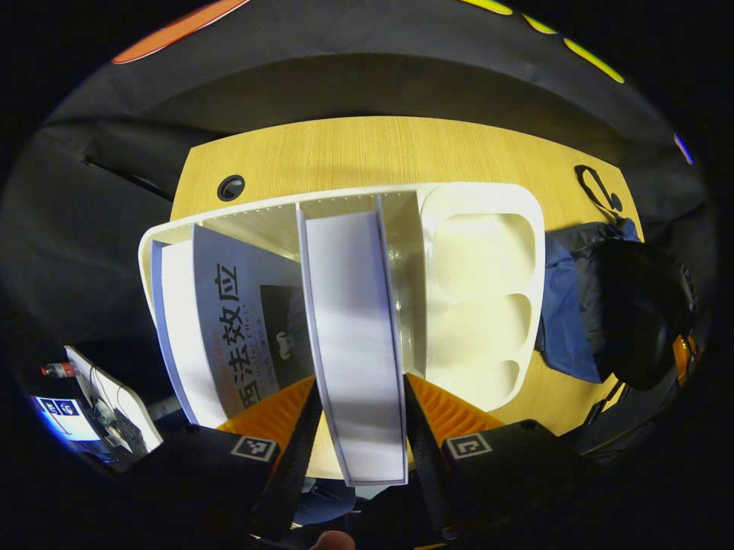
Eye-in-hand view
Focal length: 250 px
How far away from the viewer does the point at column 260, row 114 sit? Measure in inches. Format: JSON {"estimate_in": 12.2}
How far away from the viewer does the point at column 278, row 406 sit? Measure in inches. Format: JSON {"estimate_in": 3.9}
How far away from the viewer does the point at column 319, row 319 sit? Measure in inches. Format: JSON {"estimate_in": 4.1}
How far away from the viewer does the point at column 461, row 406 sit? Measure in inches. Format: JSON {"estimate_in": 3.8}
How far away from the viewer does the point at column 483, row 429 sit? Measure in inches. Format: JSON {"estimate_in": 2.8}
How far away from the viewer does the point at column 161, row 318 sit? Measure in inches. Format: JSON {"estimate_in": 3.6}
